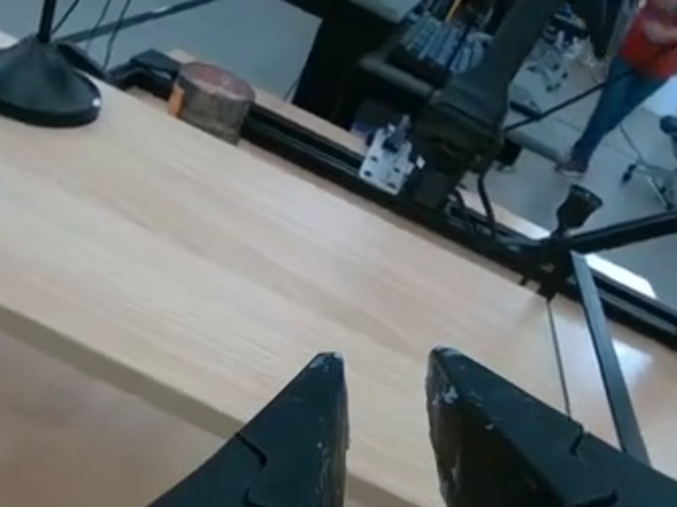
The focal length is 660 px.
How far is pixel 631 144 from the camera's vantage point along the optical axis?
190.51 inches

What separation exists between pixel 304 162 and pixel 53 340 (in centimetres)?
57.7

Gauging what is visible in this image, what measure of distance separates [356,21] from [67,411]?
83.6cm

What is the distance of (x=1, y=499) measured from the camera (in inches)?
12.28

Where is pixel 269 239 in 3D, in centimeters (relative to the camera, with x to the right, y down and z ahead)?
(-3.4, -0.7, 31.9)

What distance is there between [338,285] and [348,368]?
0.185ft

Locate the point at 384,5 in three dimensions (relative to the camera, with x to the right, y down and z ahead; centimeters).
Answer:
(7.2, -39.1, 103.3)

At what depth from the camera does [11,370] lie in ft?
1.230

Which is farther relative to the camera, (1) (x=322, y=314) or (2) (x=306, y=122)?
(2) (x=306, y=122)

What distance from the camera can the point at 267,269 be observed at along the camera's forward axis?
0.297 meters

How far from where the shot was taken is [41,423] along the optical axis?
1.165 feet

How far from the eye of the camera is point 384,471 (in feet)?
0.744

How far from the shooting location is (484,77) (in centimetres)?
71.8

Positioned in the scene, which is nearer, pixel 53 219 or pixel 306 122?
pixel 53 219

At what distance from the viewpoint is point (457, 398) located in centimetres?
8.8

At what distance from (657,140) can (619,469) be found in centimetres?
530.7

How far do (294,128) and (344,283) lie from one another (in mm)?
520

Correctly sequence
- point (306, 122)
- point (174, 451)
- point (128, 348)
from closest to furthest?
1. point (128, 348)
2. point (174, 451)
3. point (306, 122)

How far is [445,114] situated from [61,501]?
55.1cm

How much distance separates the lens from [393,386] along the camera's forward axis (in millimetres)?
266

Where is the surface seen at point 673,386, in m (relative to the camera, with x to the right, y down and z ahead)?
(0.361, 0.144, 0.710)

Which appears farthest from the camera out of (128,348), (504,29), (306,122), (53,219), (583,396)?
(306,122)

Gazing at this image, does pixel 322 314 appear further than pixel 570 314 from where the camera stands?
No
